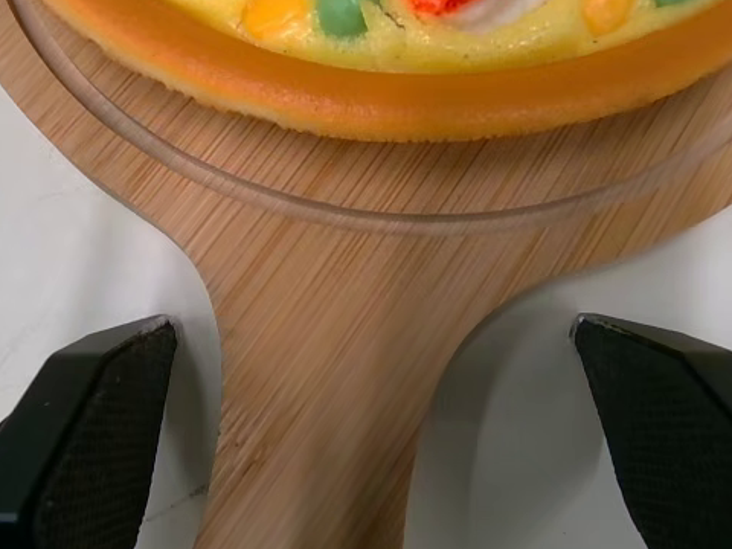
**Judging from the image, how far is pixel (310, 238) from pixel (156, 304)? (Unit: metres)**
0.030 metres

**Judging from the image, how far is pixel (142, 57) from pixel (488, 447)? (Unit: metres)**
0.082 metres

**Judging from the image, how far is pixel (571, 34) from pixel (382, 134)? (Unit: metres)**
0.034 metres

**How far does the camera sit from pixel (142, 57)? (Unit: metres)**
0.089 metres

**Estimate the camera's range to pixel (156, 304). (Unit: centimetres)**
10.3 centimetres

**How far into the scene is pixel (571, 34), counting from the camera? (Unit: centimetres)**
9.4 centimetres

